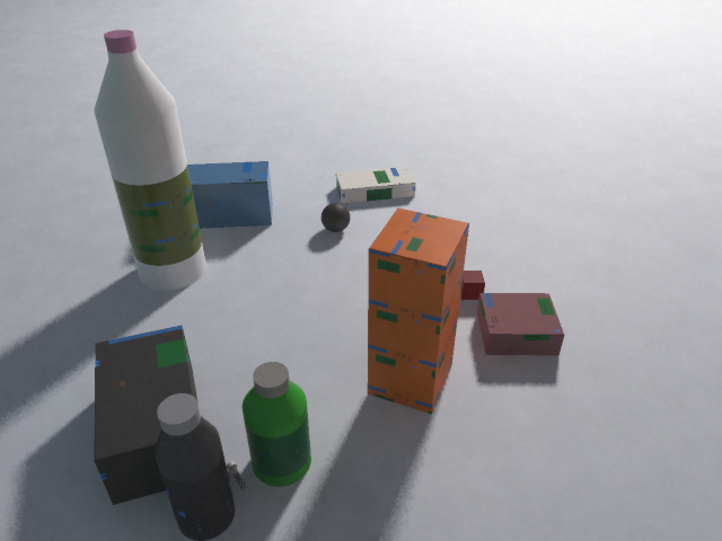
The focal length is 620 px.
I'd like the distance from the camera to the bottle at pixel 276,426. Reply in plain English.
Around 20.6 in.
Nearer to camera: the cube at pixel 472,284, or the box at pixel 134,405? Reply in plain English.
The box, I think.
Which sits further from the lens, the ball at pixel 335,218 or the spot at pixel 407,396? Reply in plain English.
The ball at pixel 335,218 is further away.
Please verify whether the lens is less than 43 in from the spot at pixel 412,331. (Y/N)
Y
Between the spot at pixel 133,488 and the spot at pixel 217,156, how much farther out is the latter? Reply in plain English.
That's about 21.8 in.
the camera and the spot at pixel 173,320 less than 10 in apart? (Y/N)
N
